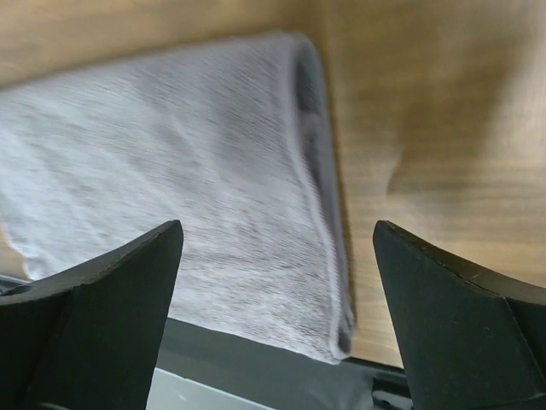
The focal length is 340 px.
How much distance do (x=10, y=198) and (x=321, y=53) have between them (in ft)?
1.052

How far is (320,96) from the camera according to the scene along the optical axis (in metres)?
0.157

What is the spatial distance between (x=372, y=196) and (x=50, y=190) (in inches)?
10.29

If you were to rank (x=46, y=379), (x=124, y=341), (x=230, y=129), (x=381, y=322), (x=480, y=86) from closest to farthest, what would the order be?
(x=46, y=379) → (x=124, y=341) → (x=480, y=86) → (x=230, y=129) → (x=381, y=322)

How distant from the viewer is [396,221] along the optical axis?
18.1cm

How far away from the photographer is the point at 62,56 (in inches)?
8.40

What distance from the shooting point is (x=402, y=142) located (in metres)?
0.158

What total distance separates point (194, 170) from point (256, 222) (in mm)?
51

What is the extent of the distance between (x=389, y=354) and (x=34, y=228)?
34.1 centimetres

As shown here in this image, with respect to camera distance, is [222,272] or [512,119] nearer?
[512,119]

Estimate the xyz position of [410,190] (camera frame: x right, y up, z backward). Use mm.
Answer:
(71, 9, -169)

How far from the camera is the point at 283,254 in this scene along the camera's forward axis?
0.203m

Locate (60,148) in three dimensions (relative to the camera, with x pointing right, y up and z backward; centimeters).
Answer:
(-16.1, 4.4, -24.0)

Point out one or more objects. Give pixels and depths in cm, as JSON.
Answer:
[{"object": "grey towel", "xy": [171, 179], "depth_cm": 21.4}]

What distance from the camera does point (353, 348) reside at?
25.0 cm

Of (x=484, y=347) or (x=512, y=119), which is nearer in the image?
(x=484, y=347)

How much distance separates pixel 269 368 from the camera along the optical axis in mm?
309

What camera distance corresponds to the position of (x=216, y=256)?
22.5 cm
